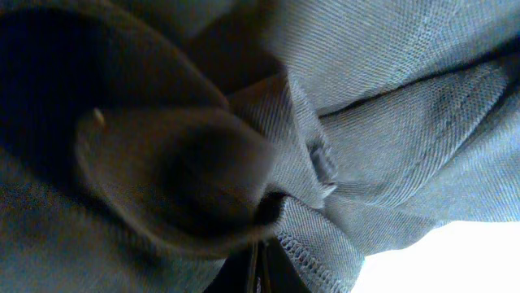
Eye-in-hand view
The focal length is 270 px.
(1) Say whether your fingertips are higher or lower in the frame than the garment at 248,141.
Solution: lower
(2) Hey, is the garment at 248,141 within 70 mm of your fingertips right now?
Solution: yep
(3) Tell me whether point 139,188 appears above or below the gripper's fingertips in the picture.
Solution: above
